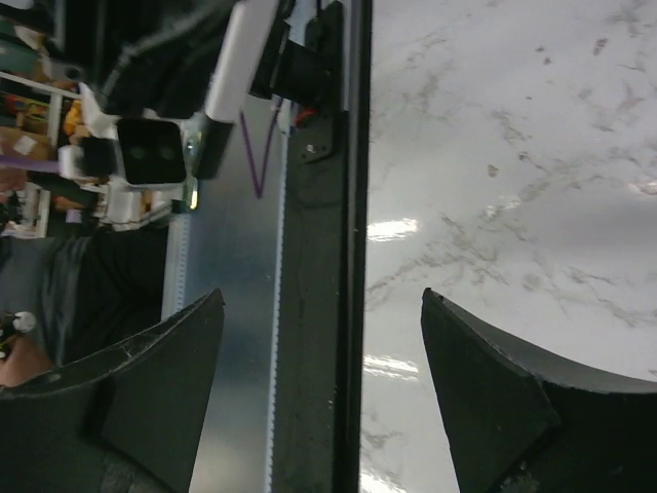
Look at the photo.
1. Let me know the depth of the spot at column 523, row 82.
30.3 cm
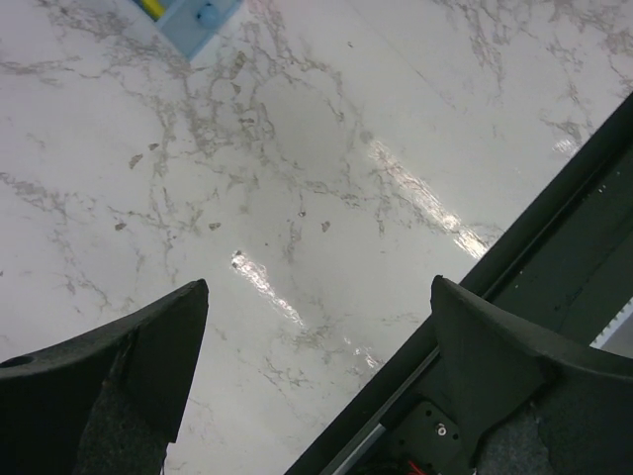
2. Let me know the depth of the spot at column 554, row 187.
39.3 cm
